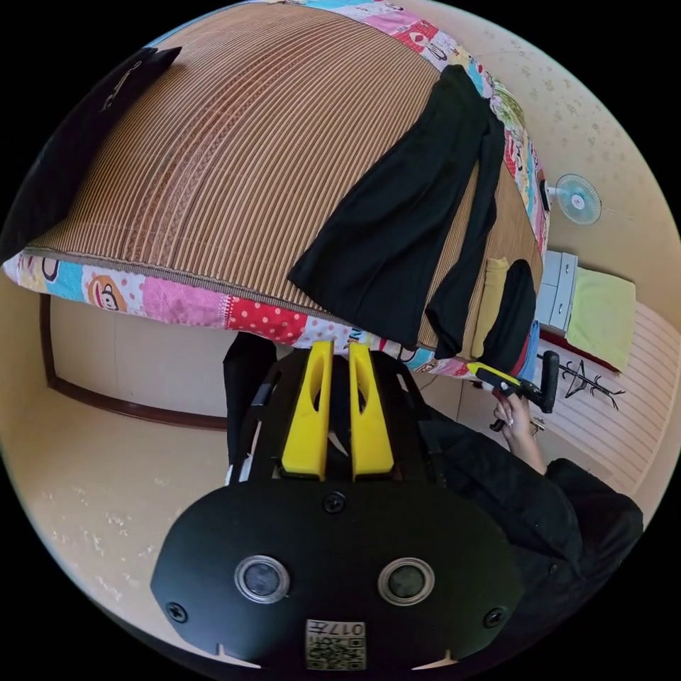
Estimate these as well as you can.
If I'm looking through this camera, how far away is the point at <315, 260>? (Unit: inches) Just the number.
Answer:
9.8
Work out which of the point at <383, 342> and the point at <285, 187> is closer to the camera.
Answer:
point at <285, 187>
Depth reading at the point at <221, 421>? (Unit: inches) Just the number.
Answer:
38.7
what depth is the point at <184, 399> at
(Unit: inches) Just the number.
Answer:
35.5
